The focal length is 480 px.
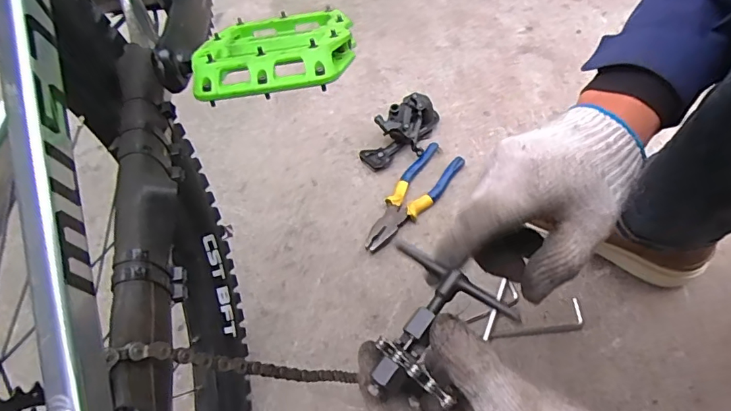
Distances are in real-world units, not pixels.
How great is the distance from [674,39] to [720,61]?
34mm

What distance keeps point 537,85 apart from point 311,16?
0.536m

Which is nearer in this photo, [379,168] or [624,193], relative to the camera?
[624,193]

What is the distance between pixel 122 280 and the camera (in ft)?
0.880

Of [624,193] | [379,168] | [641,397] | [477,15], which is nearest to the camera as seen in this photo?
[624,193]

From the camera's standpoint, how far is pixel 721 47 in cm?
33.4

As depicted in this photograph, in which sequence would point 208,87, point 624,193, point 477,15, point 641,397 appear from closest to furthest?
1. point 208,87
2. point 624,193
3. point 641,397
4. point 477,15

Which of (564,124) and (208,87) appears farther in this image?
(564,124)

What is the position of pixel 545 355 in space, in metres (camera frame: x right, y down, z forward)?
(0.219, 0.183, 0.587)

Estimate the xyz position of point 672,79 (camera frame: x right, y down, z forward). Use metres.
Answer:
(0.219, -0.089, 0.343)

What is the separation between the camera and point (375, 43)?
851mm

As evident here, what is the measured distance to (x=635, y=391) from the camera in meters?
0.553

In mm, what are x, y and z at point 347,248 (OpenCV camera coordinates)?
(-25, 59, 668)

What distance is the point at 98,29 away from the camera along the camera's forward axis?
34.7 cm

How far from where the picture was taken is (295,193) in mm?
718

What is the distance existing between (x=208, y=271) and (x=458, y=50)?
0.573 meters

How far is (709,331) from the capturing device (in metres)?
0.587

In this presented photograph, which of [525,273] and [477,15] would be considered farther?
[477,15]

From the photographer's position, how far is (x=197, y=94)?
0.911ft

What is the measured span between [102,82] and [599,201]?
1.175 feet

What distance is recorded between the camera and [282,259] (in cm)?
66.1

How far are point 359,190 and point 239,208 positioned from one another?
17.7 centimetres

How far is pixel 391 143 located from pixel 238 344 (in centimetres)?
36.5
